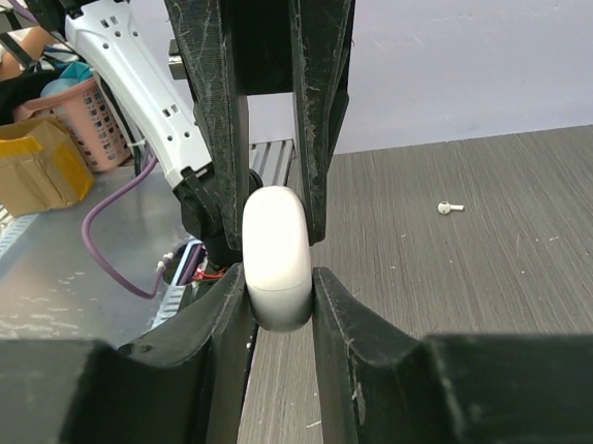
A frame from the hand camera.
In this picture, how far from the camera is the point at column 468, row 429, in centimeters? 3.0
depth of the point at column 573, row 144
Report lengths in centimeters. 59.3
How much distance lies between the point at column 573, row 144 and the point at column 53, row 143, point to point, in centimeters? 83.0
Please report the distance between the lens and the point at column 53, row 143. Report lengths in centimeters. 68.8
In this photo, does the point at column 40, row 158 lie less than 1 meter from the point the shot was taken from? Yes
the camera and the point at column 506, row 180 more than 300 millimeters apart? Yes
